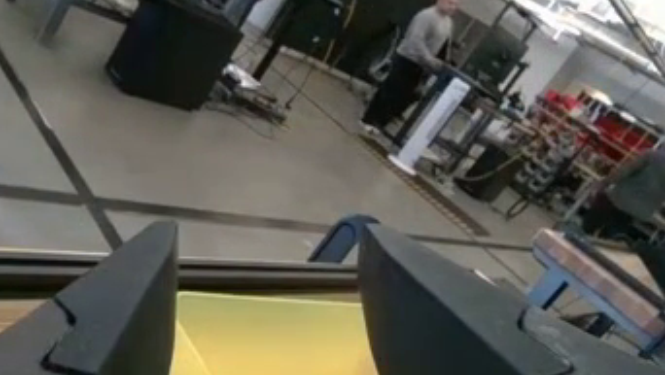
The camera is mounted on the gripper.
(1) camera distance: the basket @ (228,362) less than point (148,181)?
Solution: Yes
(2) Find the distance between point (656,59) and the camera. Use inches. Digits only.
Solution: 184.9
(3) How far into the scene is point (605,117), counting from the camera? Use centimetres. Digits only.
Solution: 475.0
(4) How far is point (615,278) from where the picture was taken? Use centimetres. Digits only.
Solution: 149.5
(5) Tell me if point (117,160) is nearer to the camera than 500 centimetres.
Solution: Yes
